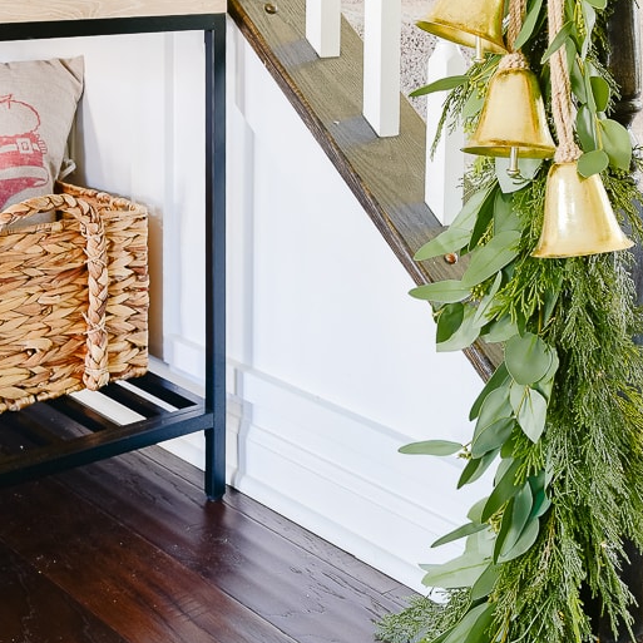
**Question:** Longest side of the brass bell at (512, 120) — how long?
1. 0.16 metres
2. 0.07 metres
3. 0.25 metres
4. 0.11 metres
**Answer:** 4

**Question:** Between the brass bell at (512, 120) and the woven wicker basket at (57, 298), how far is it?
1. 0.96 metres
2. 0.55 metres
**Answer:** 1

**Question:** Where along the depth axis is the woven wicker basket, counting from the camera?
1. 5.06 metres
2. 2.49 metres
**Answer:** 2

